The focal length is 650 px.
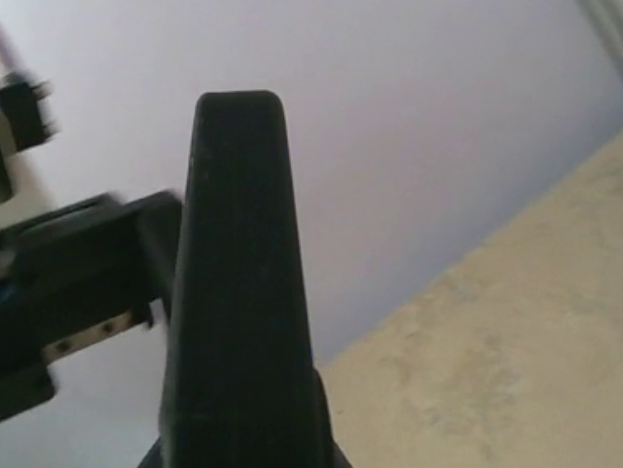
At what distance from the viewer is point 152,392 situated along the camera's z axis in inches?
32.79

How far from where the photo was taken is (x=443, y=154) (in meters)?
0.808

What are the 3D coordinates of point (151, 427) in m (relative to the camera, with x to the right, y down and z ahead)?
(-0.216, 0.260, 0.850)

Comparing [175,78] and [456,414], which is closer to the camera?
[456,414]

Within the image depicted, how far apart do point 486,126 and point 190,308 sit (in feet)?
2.582

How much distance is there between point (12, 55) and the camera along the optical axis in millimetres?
666

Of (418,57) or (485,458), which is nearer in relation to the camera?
(485,458)

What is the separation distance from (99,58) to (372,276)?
16.62 inches

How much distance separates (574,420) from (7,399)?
0.441 m

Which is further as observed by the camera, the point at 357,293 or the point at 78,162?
the point at 357,293

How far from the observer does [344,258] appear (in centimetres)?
82.5

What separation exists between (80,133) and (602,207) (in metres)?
0.568

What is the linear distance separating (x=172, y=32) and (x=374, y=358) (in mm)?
430

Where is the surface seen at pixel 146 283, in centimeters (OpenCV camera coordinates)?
(-6.8, 2.0, 26.0)

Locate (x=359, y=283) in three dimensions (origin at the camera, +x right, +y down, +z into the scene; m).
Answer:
(0.059, 0.063, 0.839)

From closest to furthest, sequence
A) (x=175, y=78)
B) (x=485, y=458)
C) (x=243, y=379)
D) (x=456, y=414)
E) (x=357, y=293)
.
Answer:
(x=243, y=379), (x=485, y=458), (x=456, y=414), (x=175, y=78), (x=357, y=293)

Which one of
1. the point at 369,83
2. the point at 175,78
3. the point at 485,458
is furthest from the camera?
the point at 369,83

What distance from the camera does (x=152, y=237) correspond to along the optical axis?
0.754ft

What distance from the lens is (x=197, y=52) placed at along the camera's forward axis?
27.85 inches

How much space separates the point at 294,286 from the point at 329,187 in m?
0.726

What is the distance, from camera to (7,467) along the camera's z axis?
2.716 ft

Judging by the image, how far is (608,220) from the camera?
0.686 meters

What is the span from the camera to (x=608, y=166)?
757 millimetres
